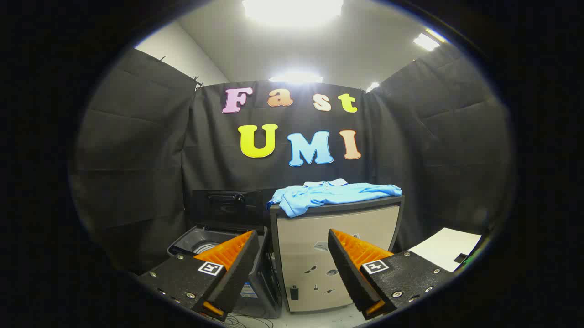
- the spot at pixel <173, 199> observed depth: 0.754 m
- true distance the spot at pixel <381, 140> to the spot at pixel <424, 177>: 0.520 m
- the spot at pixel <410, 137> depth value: 0.828 m
